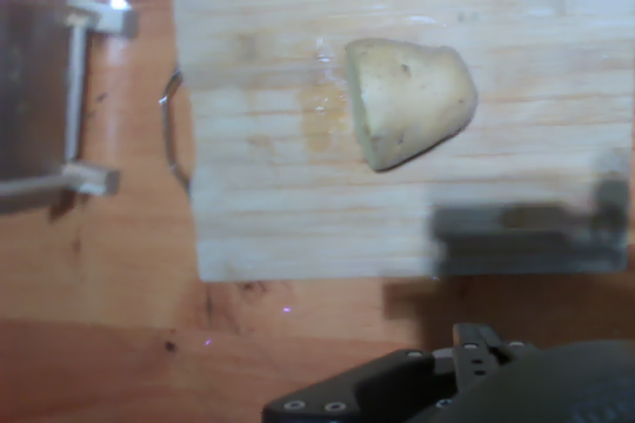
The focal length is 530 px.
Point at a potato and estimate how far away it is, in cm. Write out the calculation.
Location: (412, 88)
Opposite edges: (403, 42), (423, 151)
Apparent span = sqrt((423 - 403)^2 + (151 - 42)^2) = 111 px
Actual span ≈ 7.2 cm
Depth = focal length * actual span / apparent span = 530 * 7.2 / 111 = 34.4 cm
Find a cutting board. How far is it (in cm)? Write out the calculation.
Location: (506, 203)
Opposite edges: (195, 140), (630, 140)
Apparent span = 630 - 195 = 435 px
Actual span ≈ 32.5 cm
Depth = focal length * actual span / apparent span = 530 * 32.5 / 435 = 39.6 cm
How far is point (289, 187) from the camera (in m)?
0.414
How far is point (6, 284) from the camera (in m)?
0.470
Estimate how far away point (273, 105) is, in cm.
40.3
